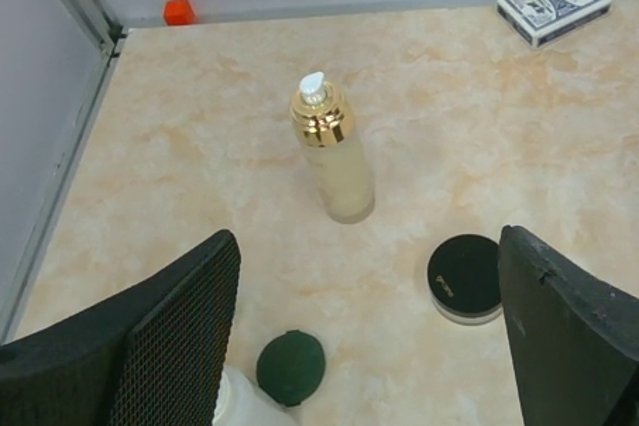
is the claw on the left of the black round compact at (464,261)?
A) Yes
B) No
A) Yes
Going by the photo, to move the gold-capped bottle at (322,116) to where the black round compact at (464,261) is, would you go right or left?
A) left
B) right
B) right
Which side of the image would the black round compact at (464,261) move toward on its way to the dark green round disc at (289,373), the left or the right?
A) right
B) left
B) left
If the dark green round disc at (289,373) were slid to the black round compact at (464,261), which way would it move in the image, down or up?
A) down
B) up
B) up
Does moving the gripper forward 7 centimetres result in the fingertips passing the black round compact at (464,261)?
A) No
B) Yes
A) No
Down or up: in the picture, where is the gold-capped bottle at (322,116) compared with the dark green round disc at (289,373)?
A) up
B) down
A) up
